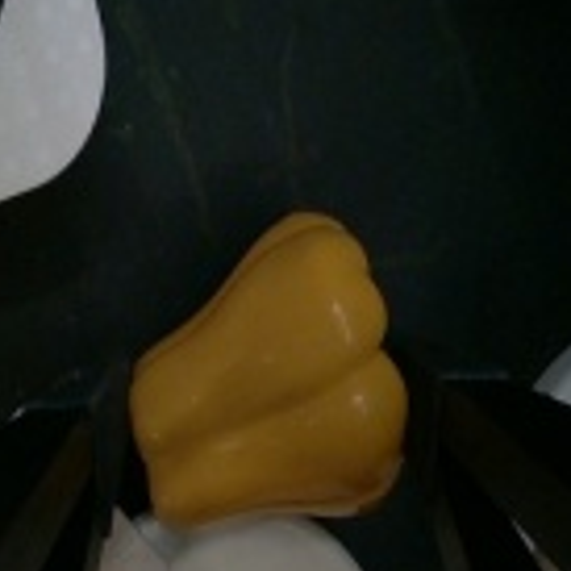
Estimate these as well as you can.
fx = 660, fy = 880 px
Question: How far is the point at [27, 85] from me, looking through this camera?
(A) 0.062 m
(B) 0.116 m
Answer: B

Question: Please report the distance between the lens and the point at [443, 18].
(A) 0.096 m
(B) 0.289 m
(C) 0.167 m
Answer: C

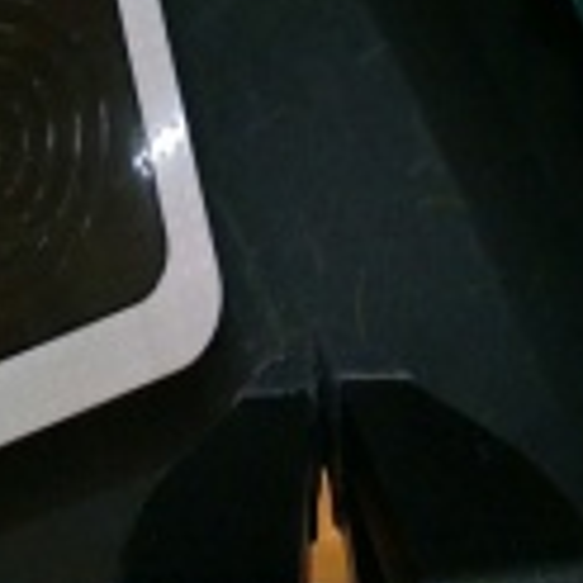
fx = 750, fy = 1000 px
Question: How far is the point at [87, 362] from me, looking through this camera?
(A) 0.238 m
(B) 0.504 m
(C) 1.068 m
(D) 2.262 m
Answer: A

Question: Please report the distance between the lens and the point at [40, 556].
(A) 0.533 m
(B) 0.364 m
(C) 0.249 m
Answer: C

